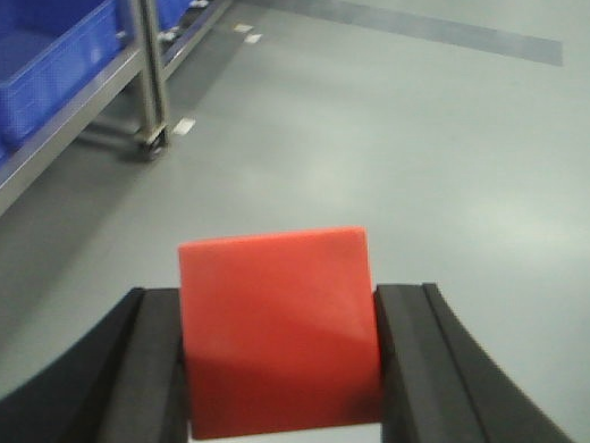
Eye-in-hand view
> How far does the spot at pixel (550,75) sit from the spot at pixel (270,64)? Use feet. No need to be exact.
3
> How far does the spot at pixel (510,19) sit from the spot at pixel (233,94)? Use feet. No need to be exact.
4
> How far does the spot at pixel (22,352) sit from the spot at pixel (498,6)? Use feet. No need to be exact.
7
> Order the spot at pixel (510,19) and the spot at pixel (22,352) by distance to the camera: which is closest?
spot at pixel (22,352)
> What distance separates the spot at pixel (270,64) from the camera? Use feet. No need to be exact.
7
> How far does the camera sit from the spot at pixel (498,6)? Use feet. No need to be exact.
8
